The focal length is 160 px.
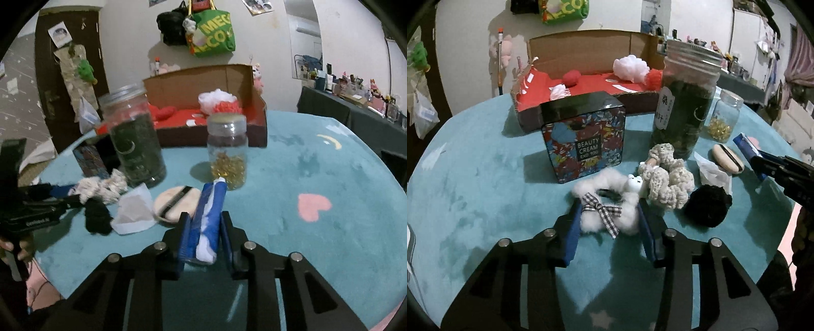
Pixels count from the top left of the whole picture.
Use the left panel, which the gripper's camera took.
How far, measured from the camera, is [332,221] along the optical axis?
11.7cm

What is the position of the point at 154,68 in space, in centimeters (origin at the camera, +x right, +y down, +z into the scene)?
(-43.7, -95.2, 108.0)

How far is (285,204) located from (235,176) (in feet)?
0.209

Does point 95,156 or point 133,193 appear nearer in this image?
point 133,193

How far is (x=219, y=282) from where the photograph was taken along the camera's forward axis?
3.87 inches

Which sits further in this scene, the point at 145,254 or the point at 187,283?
the point at 187,283

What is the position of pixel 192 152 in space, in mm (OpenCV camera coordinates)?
(-19, -40, 255)

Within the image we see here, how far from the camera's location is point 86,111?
93.9cm

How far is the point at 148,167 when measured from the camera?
18.1 centimetres

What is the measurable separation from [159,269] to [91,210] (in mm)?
121

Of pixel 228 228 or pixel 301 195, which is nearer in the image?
pixel 228 228

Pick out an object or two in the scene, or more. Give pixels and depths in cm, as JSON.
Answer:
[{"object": "white paper sachet", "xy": [135, 211], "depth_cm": 15.0}, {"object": "round powder puff", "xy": [175, 200], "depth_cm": 15.4}, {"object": "small jar", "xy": [227, 153], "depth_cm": 15.2}]

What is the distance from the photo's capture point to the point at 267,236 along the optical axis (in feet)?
0.405

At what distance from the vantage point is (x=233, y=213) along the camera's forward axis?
0.150 metres

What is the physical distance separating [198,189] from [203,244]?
3.56 inches

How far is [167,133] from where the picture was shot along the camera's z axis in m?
0.253

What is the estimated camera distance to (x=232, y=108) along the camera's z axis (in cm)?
27.5

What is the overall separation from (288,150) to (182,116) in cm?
30.9
